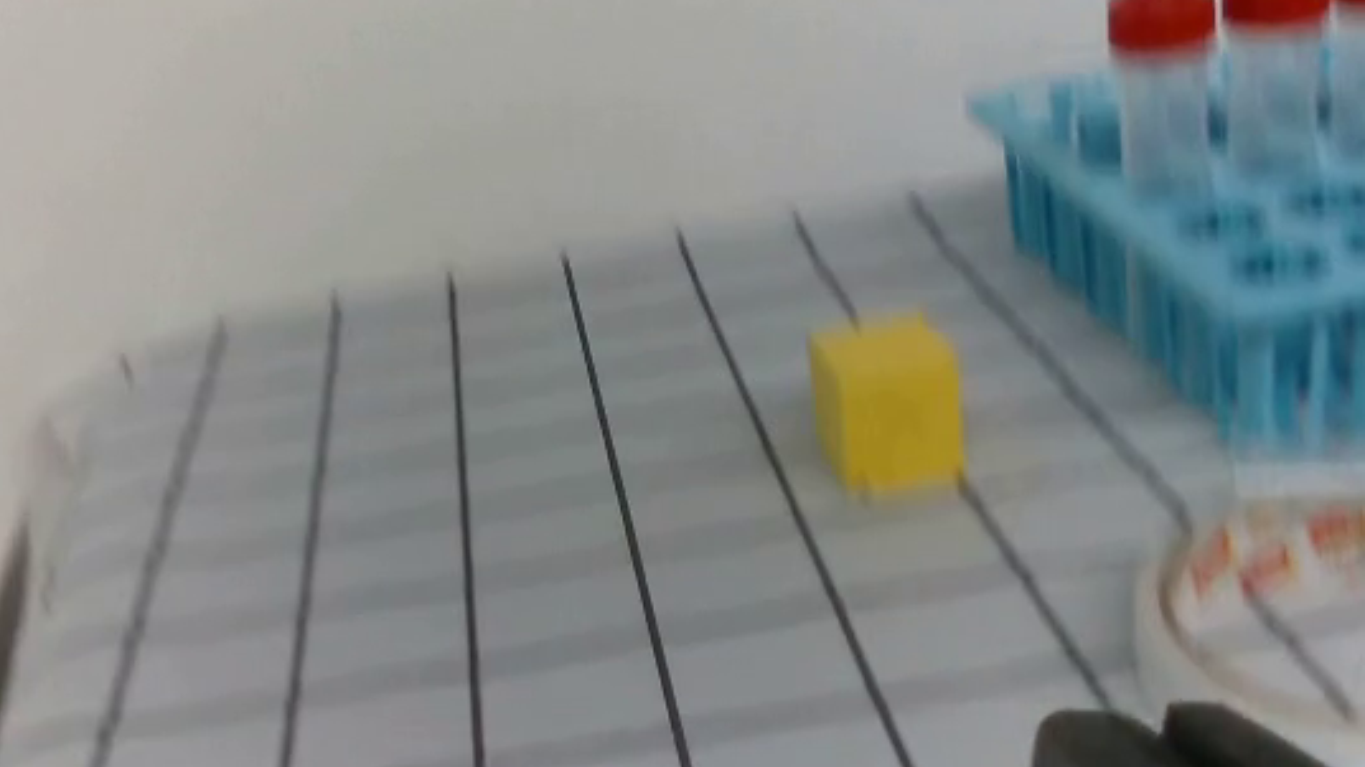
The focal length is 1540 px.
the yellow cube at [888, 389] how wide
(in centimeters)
roughly 4.4 centimeters
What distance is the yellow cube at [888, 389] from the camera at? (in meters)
Around 0.472 meters.
